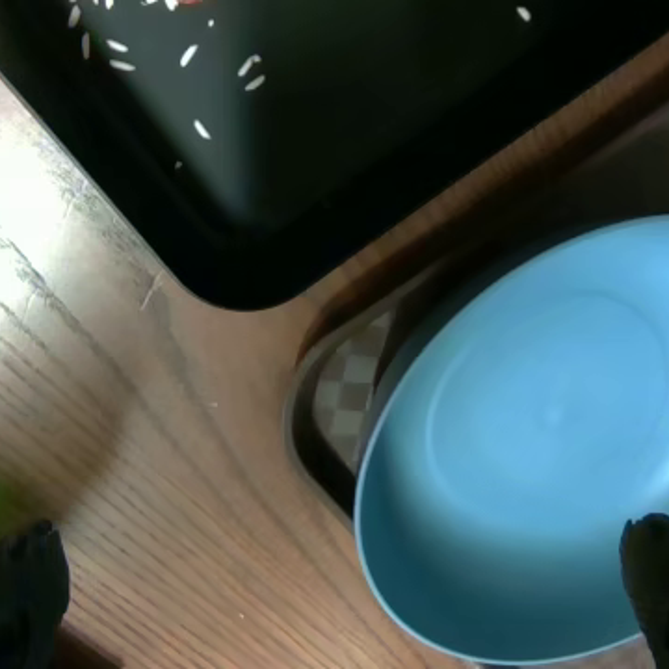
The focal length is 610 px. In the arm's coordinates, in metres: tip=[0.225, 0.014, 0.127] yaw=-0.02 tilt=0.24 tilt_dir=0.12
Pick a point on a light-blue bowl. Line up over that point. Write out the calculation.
Light-blue bowl: pixel (619, 393)
Spot straight below the gripper: (262, 315)
Error right in the image ≈ 0.160 m
Error up in the image ≈ -0.063 m
Image right, in the arm's axes = (cos(yaw), sin(yaw)) = (cos(-0.02), sin(-0.02)) = (1.000, -0.020)
Image up, in the arm's axes = (-sin(yaw), cos(yaw)) = (0.020, 1.000)
Move = error right × image right + error up × image up = 0.160 × (1.000, -0.020) + (-0.063) × (0.020, 1.000) = (0.159, -0.066) m
Goal = tip + move = (0.225, 0.014) + (0.159, -0.066) = (0.384, -0.052) m
Distance to move = √(0.159² + (-0.066)²) = 0.172 m
Lined up before the move (within 0.02 m)? 0.172 ≥ 0.02, so no
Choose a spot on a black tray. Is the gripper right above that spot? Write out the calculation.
Black tray: pixel (259, 205)
Spot straight below the gripper: (262, 315)
Error right in the image ≈ 0.004 m
Error up in the image ≈ 0.026 m
Image right, in the arm's axes = (cos(yaw), sin(yaw)) = (cos(-0.02), sin(-0.02)) = (1.000, -0.020)
Image up, in the arm's axes = (-sin(yaw), cos(yaw)) = (0.020, 1.000)
Move = error right × image right + error up × image up = 0.004 × (1.000, -0.020) + 0.026 × (0.020, 1.000) = (0.005, 0.026) m
Goal = tip + move = (0.225, 0.014) + (0.005, 0.026) = (0.230, 0.040) m
Distance to move = √(0.005² + 0.026²) = 0.026 m
Lined up (within 0.02 m)? 0.026 ≥ 0.02, so no
